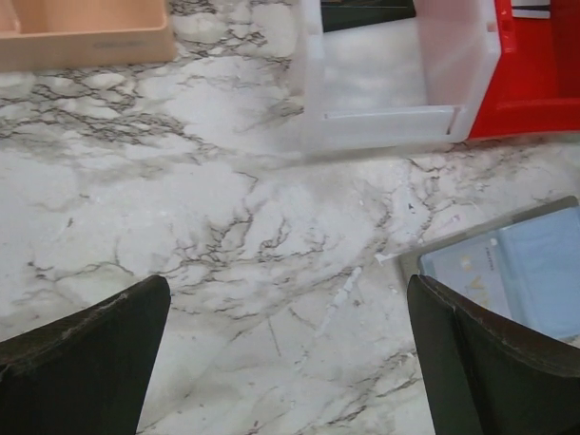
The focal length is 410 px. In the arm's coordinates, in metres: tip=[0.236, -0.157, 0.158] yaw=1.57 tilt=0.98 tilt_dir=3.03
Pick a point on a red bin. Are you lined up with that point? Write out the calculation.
Red bin: pixel (579, 57)
Spot straight below the gripper: (263, 279)
Error right in the picture ≈ 0.244 m
Error up in the picture ≈ 0.174 m
Picture right, in the arm's axes = (cos(yaw), sin(yaw)) = (cos(1.57), sin(1.57)) = (0.001, 1.000)
Picture up, in the arm's axes = (-sin(yaw), cos(yaw)) = (-1.000, 0.001)
Move = error right · picture right + error up · picture up = 0.244 · (0.001, 1.000) + 0.174 · (-1.000, 0.001) = (-0.174, 0.244) m
Target = tip + move = (0.236, -0.157) + (-0.174, 0.244) = (0.062, 0.087) m
Distance to move = √((-0.174)² + 0.244²) = 0.300 m
Lined up (within 0.02 m)? 0.300 ≥ 0.02, so no
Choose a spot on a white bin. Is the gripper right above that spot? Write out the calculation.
White bin: pixel (391, 78)
Spot straight below the gripper: (263, 279)
Error right in the picture ≈ 0.096 m
Error up in the picture ≈ 0.155 m
Picture right, in the arm's axes = (cos(yaw), sin(yaw)) = (cos(1.57), sin(1.57)) = (0.001, 1.000)
Picture up, in the arm's axes = (-sin(yaw), cos(yaw)) = (-1.000, 0.001)
Move = error right · picture right + error up · picture up = 0.096 · (0.001, 1.000) + 0.155 · (-1.000, 0.001) = (-0.155, 0.096) m
Target = tip + move = (0.236, -0.157) + (-0.155, 0.096) = (0.081, -0.061) m
Distance to move = √((-0.155)² + 0.096²) = 0.182 m
Lined up (within 0.02 m)? 0.182 ≥ 0.02, so no
